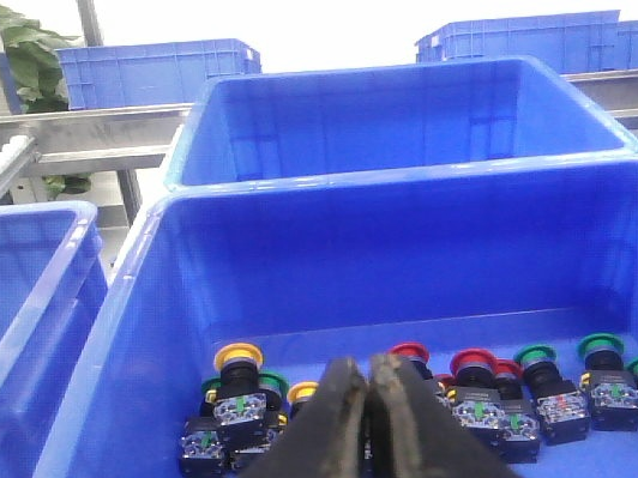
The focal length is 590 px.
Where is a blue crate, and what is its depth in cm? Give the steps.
Position in the image: (107, 77)
Edge pixels: (65, 79), (260, 67)
Span in pixels = sqrt((260 - 65)**2 + (79 - 67)**2) = 195 px
Actual span ~ 51.0 cm
Distance from the camera = focal length * actual span / span in pixels = 590 * 51.0 / 195 = 154.3 cm
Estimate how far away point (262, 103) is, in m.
0.768
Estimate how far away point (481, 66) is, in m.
0.765
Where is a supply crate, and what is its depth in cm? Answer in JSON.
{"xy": [266, 126], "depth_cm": 78.4}
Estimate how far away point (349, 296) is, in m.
0.549
